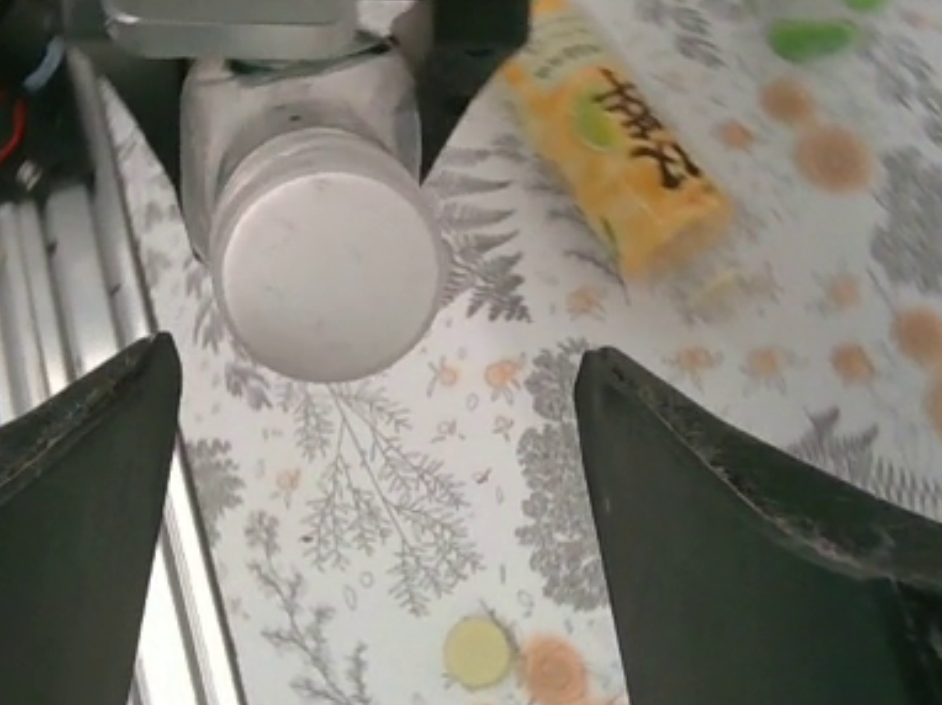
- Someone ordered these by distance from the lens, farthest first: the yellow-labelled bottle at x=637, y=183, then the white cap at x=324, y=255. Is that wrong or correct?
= correct
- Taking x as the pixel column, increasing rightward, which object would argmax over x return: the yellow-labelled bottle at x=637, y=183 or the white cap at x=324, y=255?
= the yellow-labelled bottle
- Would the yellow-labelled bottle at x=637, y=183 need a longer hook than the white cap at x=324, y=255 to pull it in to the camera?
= yes
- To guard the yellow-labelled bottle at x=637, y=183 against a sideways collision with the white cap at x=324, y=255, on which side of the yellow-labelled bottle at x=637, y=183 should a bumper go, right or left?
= left
